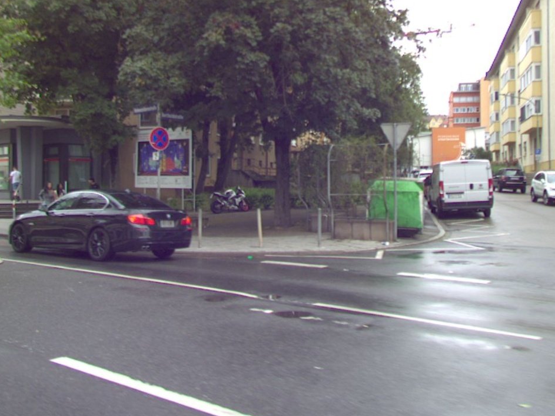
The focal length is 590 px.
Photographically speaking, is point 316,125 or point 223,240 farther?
point 316,125

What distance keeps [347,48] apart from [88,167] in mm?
20412

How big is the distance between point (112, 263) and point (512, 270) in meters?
7.35

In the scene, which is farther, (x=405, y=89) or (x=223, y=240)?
(x=405, y=89)

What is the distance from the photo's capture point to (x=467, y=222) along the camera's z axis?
21.9 meters

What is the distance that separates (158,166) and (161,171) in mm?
272

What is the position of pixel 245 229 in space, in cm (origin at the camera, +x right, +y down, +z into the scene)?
(-109, 68, 1982)

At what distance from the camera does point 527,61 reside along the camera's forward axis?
2065 inches

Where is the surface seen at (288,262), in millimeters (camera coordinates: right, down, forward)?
(232, 1054, 11809)

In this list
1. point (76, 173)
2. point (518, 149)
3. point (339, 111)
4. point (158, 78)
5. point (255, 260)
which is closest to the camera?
point (255, 260)

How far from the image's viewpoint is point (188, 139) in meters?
19.4

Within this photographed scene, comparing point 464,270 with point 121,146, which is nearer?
point 121,146

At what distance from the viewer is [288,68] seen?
16113 millimetres

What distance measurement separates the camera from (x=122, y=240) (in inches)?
448

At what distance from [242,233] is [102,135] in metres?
5.94

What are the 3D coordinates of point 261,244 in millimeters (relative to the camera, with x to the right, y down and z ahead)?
(-411, 908, 15206)

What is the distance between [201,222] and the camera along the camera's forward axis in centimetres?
1206

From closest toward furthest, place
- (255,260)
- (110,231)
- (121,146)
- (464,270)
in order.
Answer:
(110,231) < (255,260) < (121,146) < (464,270)

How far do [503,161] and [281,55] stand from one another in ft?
227

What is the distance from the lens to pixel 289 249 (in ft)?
47.2

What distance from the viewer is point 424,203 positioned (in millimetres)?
15735

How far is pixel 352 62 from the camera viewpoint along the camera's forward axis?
1947 centimetres

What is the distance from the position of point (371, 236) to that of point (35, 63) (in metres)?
11.6
